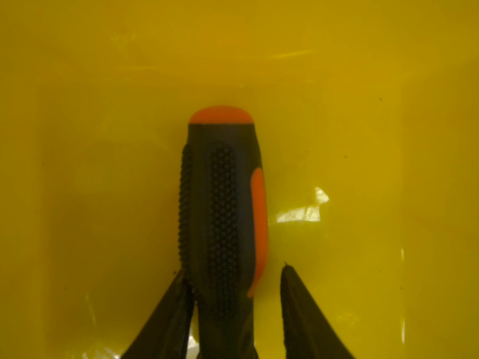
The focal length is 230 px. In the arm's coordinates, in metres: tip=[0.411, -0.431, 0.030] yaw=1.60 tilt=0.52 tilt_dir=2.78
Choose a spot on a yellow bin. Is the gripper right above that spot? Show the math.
Yellow bin: at (396, 62)
Where the gripper would land: (236, 284)
Offset right in the picture ≈ 0.064 m
Offset up in the picture ≈ 0.084 m
Picture right, in the arm's axes = (cos(yaw), sin(yaw)) = (cos(1.60), sin(1.60)) = (-0.029, 1.000)
Picture up, in the arm's axes = (-sin(yaw), cos(yaw)) = (-1.000, -0.029)
Move = offset right * picture right + offset up * picture up = 0.064 * (-0.029, 1.000) + 0.084 * (-1.000, -0.029) = (-0.086, 0.062) m
Target = tip + move = (0.411, -0.431) + (-0.086, 0.062) = (0.325, -0.369) m
Length of the move = sqrt((-0.086)^2 + 0.062^2) = 0.106 m
Lined up (within 0.02 m)? 0.106 >= 0.02, so no
